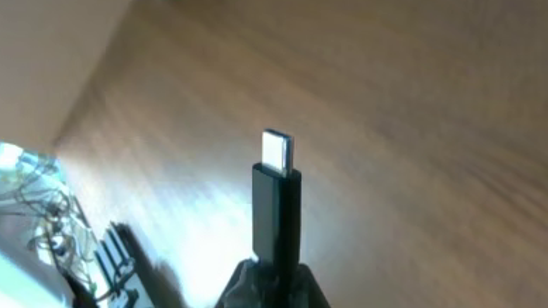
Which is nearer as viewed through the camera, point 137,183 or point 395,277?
point 395,277

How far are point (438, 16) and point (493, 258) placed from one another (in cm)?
23.5

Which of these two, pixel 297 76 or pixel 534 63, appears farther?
pixel 297 76

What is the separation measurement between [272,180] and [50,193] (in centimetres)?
278.4

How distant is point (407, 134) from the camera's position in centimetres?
43.3

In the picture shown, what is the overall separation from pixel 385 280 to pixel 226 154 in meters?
0.270

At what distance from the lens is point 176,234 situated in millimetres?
615

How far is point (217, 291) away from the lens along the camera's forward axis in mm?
538

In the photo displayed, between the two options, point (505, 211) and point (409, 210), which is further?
point (409, 210)

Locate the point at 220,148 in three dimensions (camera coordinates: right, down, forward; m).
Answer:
(-0.070, -0.008, 0.605)

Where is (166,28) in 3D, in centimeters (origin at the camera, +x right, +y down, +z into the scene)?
(-18.8, -22.0, 79.1)

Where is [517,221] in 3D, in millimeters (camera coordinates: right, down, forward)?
(188, 52, 352)

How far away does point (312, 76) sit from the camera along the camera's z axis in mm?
533

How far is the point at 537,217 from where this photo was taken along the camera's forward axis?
34.3 centimetres

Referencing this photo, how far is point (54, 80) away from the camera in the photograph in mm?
902

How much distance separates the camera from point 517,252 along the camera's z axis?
0.347m

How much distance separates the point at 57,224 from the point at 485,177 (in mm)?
2618

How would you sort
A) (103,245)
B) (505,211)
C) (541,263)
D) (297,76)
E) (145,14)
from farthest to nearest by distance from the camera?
(145,14) → (103,245) → (297,76) → (505,211) → (541,263)

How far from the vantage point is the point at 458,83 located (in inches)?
16.22

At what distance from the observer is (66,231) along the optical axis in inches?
98.86

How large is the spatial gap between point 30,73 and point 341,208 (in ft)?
2.316

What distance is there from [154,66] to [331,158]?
430mm

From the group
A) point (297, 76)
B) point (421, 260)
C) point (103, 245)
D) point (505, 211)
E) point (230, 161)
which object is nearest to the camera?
point (505, 211)
